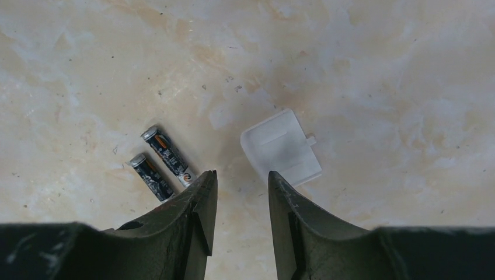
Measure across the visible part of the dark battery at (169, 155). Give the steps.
Real size ≈ 1.1 cm
Opposite edges: (163, 161), (177, 149)
Size in pixels = √((177 − 163)² + (161 − 149)²) = 18 px
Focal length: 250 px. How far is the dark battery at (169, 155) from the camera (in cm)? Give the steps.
Depth = focal length × real size / size in pixels = 250 × 1.1 / 18 = 15.3 cm
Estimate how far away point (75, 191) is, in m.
0.172
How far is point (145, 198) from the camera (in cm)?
17.3
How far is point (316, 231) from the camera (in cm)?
6.6
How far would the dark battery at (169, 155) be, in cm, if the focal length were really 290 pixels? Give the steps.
Depth = focal length × real size / size in pixels = 290 × 1.1 / 18 = 17.7 cm
